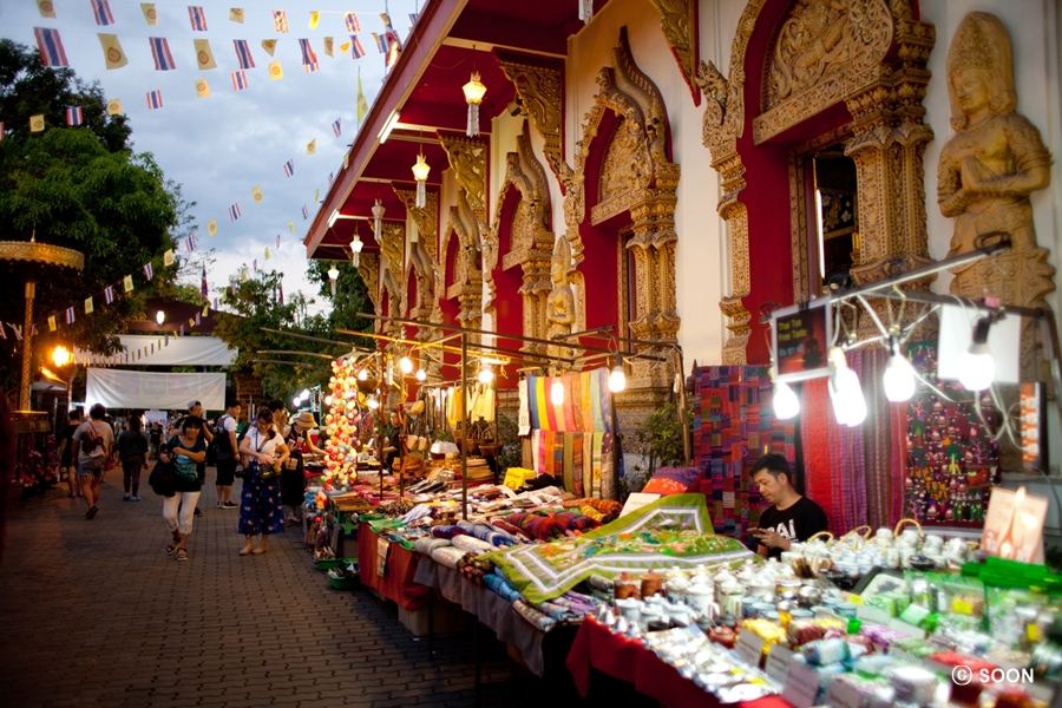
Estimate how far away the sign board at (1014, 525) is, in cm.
333.2
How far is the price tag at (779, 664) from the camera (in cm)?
276.4
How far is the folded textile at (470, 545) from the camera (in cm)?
557.8
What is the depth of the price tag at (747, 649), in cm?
299.8
